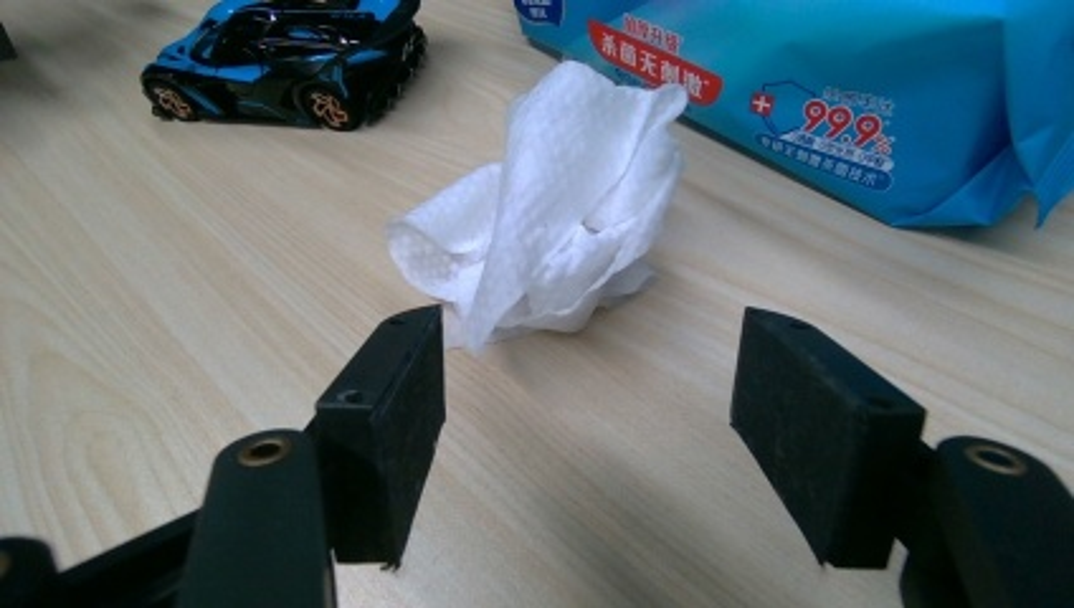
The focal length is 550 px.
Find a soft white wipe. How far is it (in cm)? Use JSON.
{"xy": [523, 247], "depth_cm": 13.9}
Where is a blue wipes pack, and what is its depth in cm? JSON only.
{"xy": [900, 97], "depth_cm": 13.9}
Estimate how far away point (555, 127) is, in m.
0.141
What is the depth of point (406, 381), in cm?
7.6
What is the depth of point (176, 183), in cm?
23.8
